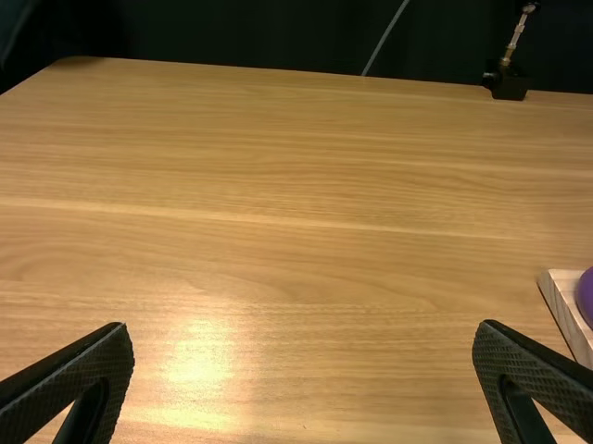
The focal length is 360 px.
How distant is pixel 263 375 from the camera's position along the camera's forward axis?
0.213 metres

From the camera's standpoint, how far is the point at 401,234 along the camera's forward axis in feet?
1.013

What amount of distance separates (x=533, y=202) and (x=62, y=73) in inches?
24.76

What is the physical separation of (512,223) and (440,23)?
37.6cm

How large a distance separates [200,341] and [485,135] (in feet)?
1.352

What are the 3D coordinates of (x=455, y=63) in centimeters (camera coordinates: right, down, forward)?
(25.2, -25.5, 58.2)

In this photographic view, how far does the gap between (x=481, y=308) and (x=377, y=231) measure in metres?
0.098

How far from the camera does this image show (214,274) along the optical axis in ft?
0.874

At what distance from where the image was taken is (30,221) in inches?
11.67

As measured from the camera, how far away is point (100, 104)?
17.96 inches

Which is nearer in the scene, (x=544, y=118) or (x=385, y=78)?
(x=544, y=118)

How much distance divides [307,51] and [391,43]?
133 millimetres

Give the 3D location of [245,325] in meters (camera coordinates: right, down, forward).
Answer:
(-0.036, 0.069, 0.237)

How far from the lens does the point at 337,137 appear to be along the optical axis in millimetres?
425

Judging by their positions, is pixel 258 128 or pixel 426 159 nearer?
pixel 426 159

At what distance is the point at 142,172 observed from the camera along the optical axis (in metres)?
0.355

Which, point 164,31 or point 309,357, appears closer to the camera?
point 309,357

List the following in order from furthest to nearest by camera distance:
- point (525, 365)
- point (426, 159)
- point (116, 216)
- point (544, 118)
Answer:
point (544, 118), point (426, 159), point (116, 216), point (525, 365)

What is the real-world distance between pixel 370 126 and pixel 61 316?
372mm

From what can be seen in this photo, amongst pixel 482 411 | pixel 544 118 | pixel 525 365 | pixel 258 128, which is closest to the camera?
pixel 525 365

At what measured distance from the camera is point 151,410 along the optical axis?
19.5cm

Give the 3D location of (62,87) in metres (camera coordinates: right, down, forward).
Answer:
(-0.322, -0.181, 0.487)

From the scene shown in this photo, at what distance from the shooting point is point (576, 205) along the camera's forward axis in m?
0.353
